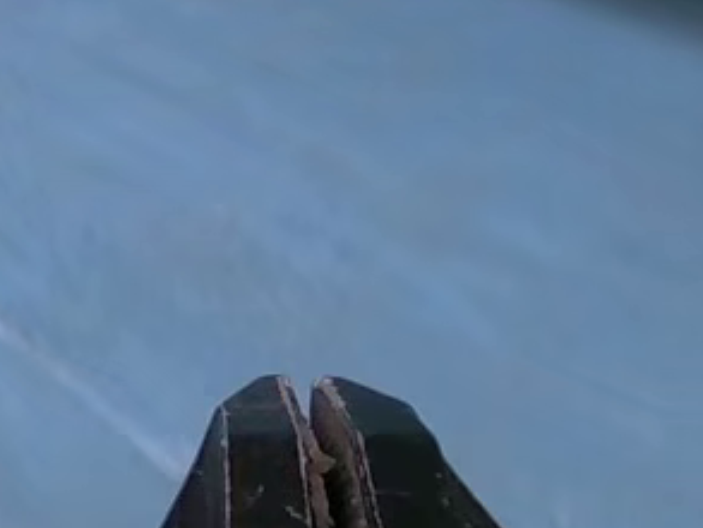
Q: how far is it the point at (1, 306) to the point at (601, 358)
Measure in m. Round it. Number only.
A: 0.13
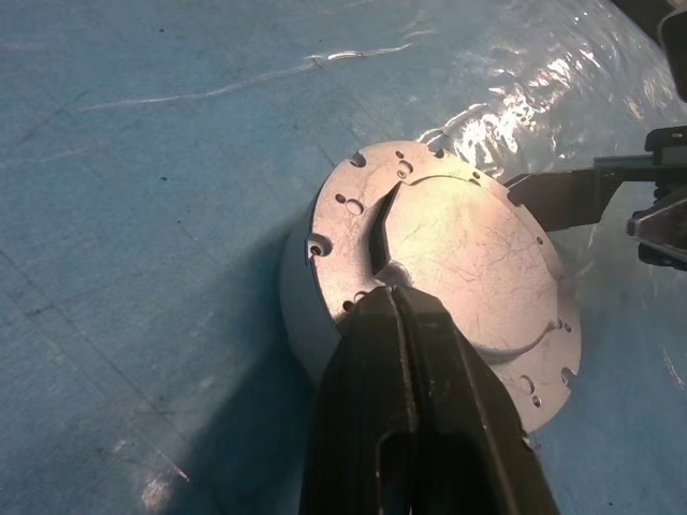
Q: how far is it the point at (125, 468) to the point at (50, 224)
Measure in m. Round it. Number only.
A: 0.06
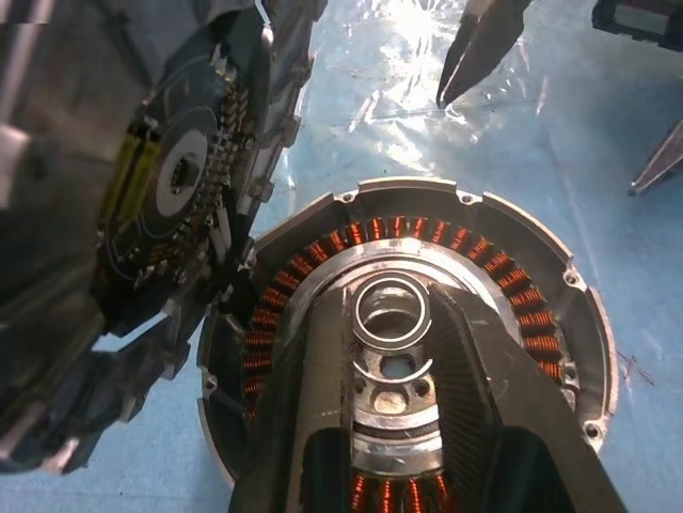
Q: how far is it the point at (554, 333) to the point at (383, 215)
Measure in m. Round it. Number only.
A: 0.06
